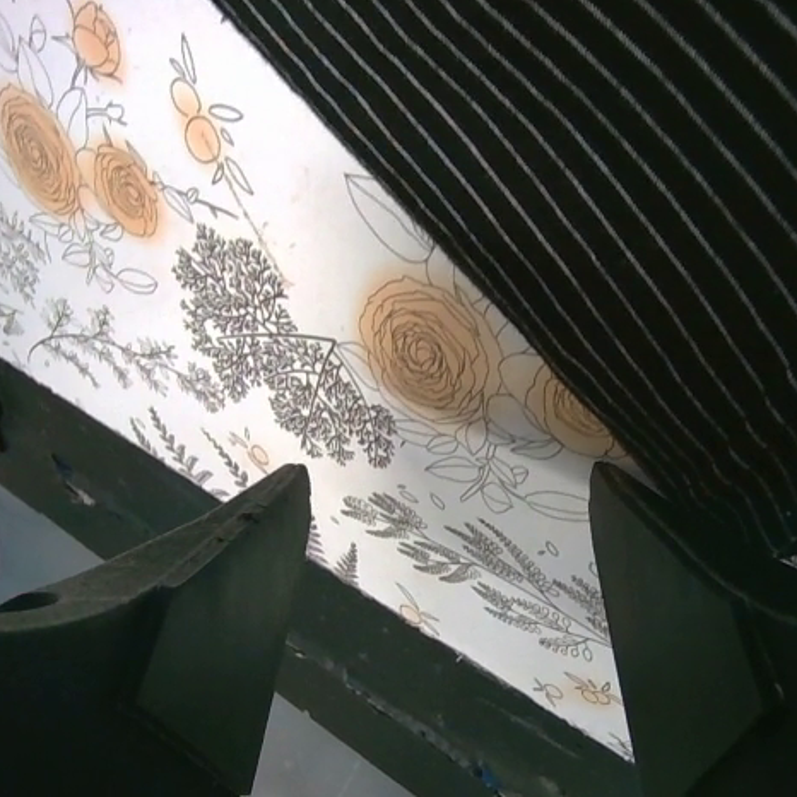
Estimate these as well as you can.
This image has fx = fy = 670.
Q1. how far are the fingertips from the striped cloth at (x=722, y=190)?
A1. My estimate: 0.080 m.

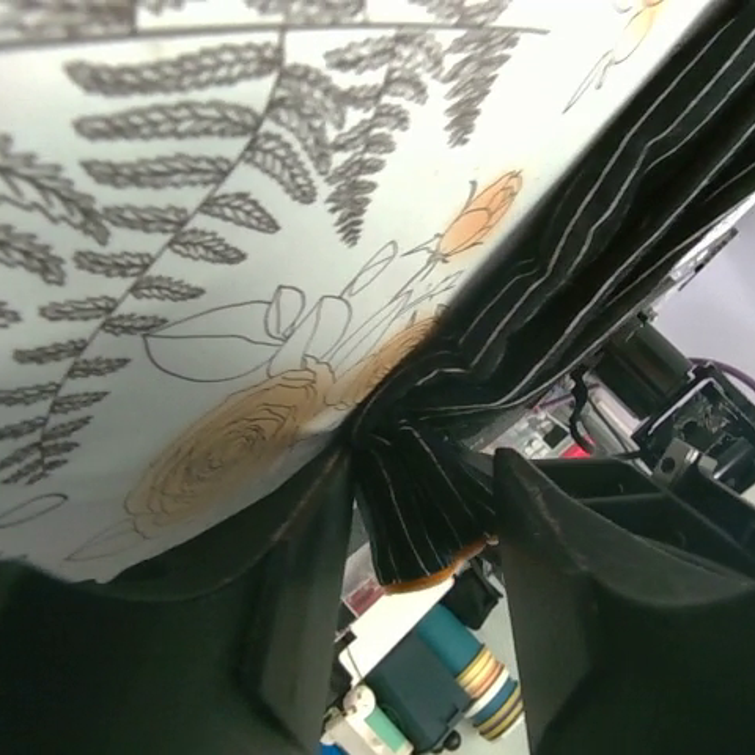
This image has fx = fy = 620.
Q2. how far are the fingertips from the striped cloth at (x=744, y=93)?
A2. My estimate: 0.102 m.

